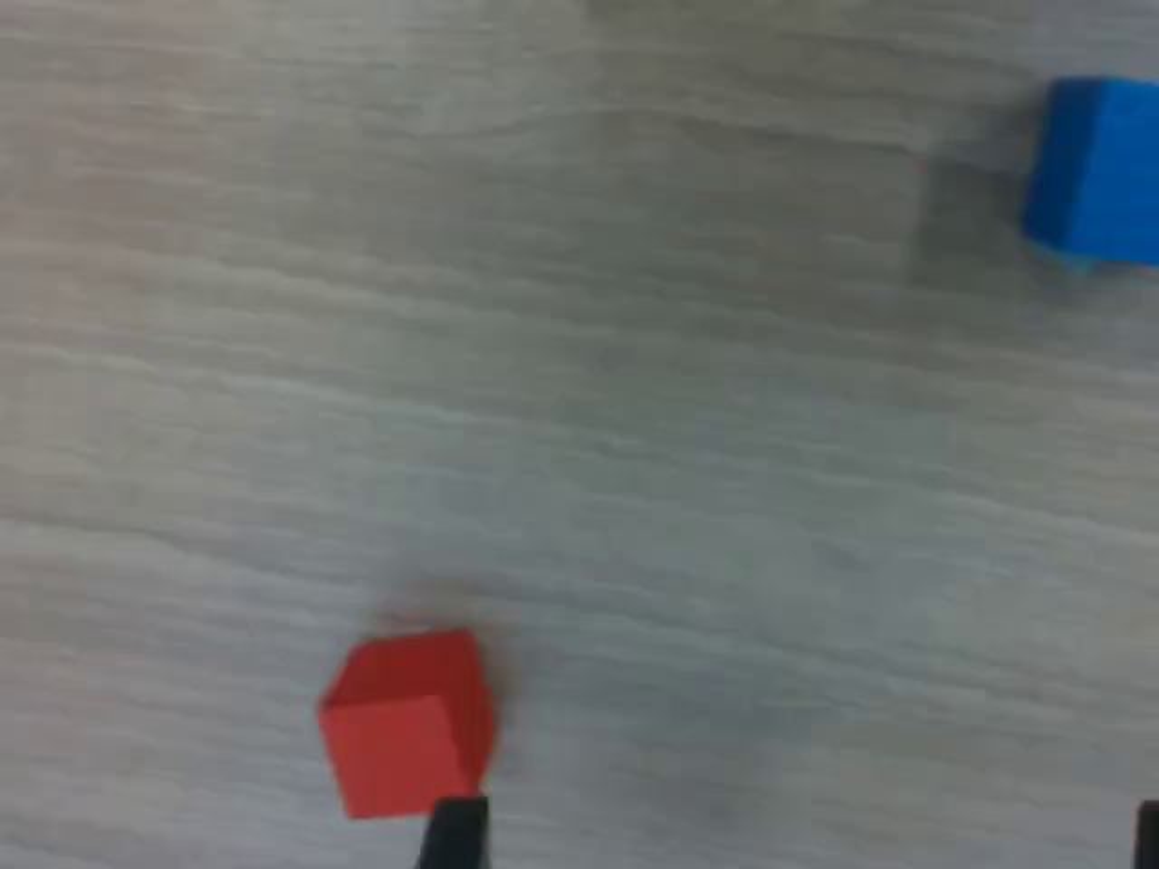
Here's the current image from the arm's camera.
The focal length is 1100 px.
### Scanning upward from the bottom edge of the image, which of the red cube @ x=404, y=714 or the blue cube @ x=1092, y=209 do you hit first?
the red cube

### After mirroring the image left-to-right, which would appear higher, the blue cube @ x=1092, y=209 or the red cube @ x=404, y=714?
the blue cube

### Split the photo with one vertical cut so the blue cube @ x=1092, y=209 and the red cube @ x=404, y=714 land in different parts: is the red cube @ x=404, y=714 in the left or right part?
left

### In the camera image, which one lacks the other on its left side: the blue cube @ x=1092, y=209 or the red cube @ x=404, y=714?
the red cube

